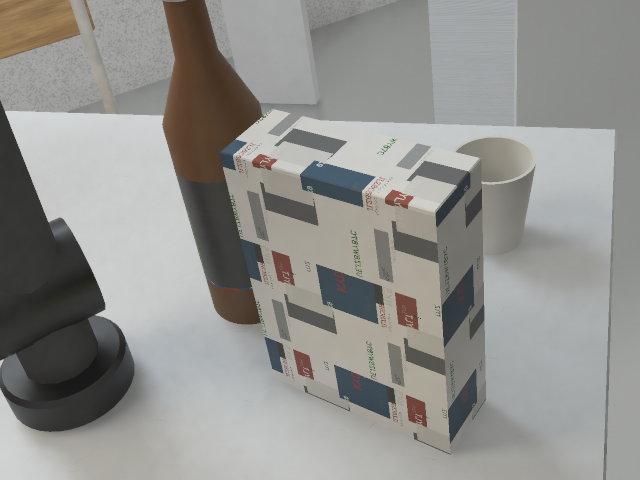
Input: When you look at this picture and think about how far things are from the camera, which would you say is nearer, the box at (366, 270) or the cup at (503, 195)?
Output: the box
Input: Range to the spot at pixel (120, 289)?
Output: 31.8 inches
Input: How much farther than the spot at pixel (344, 289) is the spot at pixel (272, 83) from the camera?
Output: 90.0 inches
Input: Find the distance between the spot at pixel (435, 407) and the camera.
Output: 23.3 inches
Input: What depth would a depth sensor at the camera report for the spot at pixel (378, 288)?
Output: 21.6 inches
